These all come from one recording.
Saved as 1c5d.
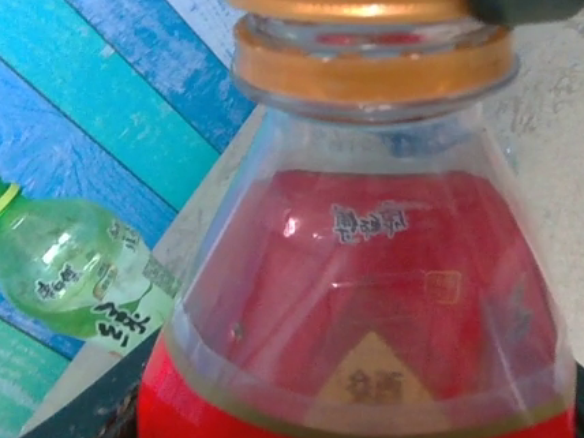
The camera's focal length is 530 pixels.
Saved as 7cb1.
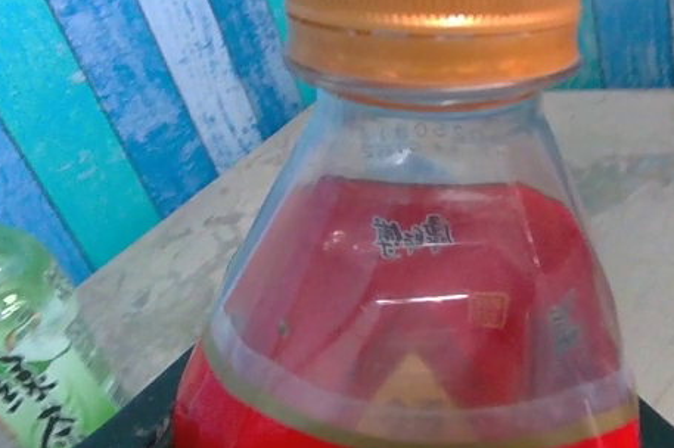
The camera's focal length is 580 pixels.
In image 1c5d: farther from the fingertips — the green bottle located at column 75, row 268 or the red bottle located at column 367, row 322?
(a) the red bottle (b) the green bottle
b
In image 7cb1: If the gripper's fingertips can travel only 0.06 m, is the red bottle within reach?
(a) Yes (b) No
a
